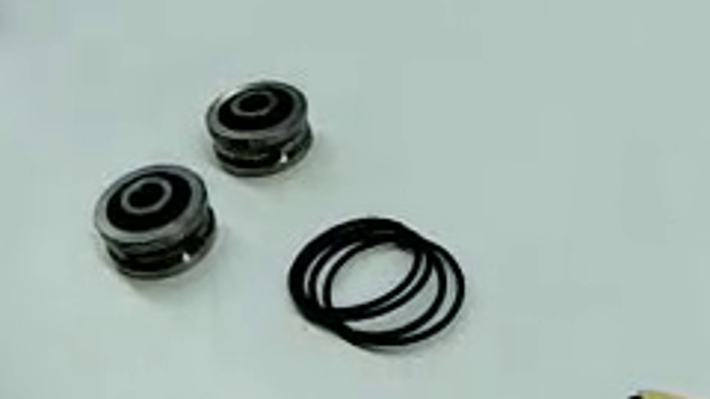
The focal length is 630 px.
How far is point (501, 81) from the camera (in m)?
0.272
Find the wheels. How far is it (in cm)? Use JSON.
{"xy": [158, 220], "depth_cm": 20.7}
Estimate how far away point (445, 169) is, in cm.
23.1
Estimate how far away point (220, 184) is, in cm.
24.7
